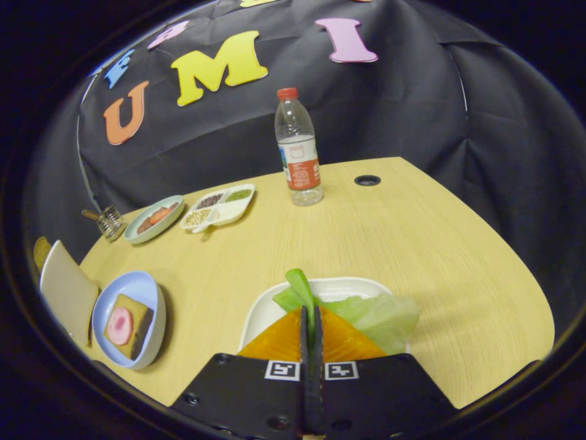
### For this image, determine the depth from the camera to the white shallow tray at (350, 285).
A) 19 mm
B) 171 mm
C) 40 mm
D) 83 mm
B

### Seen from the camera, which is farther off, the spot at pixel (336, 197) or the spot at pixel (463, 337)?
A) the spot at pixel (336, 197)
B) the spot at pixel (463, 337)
A

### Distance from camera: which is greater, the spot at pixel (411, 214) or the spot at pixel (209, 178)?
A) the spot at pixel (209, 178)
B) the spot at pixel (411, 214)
A

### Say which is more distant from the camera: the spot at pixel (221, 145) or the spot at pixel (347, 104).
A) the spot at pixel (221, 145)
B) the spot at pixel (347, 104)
A

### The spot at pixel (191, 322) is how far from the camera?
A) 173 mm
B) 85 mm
A

